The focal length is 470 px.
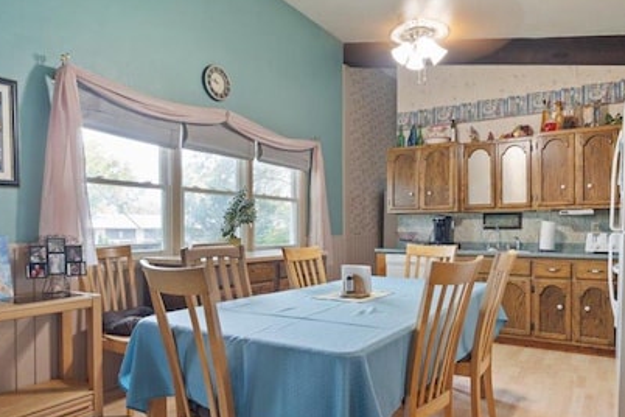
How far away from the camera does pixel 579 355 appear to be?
387 cm

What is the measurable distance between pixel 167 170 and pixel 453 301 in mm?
2668

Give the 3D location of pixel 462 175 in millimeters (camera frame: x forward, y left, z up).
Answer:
(4982, -1638, 352)

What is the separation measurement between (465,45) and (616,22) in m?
1.38

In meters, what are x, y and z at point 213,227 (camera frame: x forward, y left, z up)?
(4.07, 0.83, -0.18)

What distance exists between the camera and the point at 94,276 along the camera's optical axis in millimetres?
3030

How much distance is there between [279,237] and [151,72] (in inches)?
79.8

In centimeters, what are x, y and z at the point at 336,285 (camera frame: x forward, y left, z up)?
(270, -15, -46)

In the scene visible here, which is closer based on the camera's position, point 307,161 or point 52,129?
point 52,129

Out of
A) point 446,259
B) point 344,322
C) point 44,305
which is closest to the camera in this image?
point 344,322

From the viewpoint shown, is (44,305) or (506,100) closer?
(44,305)

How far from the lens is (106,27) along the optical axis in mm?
3249

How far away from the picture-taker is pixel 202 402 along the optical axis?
1570 mm

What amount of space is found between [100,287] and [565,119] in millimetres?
4347

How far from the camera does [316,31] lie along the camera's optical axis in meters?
5.25

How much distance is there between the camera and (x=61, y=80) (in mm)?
2868

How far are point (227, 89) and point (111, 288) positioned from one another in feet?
6.30

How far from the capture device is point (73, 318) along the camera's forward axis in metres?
2.96

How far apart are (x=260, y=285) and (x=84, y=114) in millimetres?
1778

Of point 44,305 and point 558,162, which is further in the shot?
point 558,162

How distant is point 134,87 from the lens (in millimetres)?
3395

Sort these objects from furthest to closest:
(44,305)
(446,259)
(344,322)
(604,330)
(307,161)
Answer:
(307,161) > (604,330) > (446,259) > (44,305) > (344,322)

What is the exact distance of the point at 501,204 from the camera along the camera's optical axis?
4729 mm
